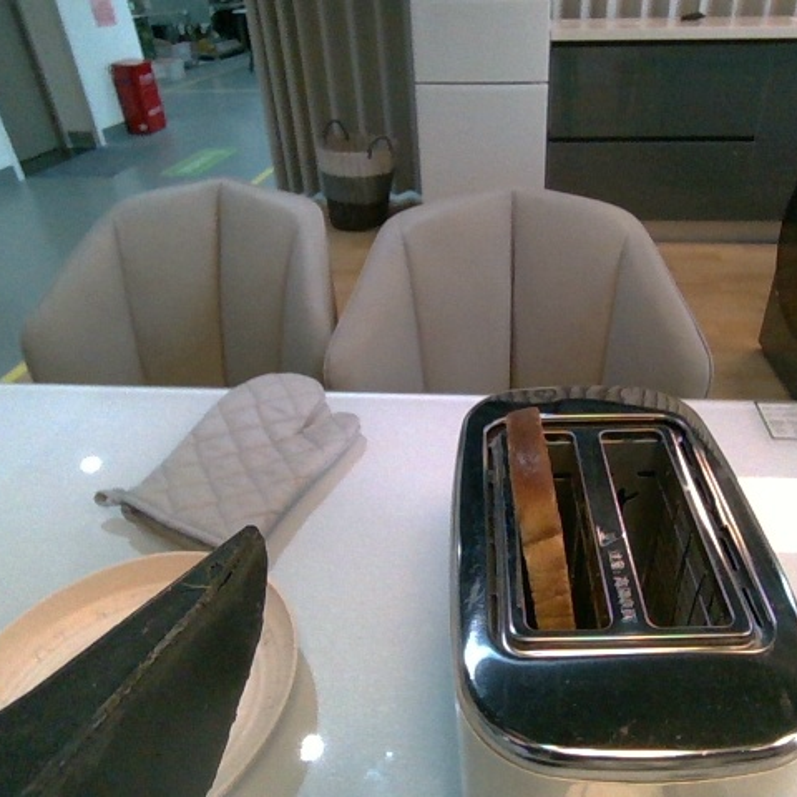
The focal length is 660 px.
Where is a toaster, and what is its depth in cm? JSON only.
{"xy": [684, 679], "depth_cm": 26.0}
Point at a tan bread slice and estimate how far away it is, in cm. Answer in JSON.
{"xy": [528, 457], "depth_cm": 33.1}
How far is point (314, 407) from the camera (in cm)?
72.8
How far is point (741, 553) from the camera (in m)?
0.319
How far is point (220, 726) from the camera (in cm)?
8.5
